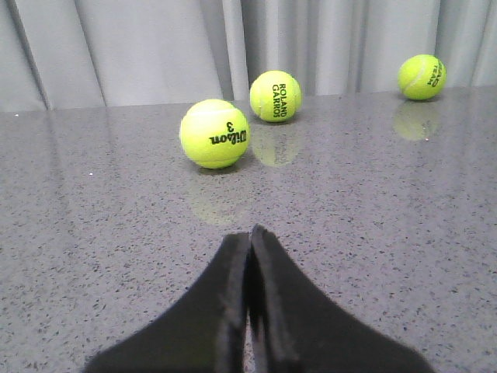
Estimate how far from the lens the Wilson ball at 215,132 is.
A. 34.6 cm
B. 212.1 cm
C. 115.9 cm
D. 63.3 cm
A
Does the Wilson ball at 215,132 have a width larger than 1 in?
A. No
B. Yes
B
